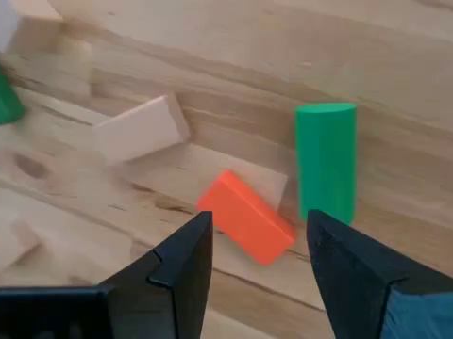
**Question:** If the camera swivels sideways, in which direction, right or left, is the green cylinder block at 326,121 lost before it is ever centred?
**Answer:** left

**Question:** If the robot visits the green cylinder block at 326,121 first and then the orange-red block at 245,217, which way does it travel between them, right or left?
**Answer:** left

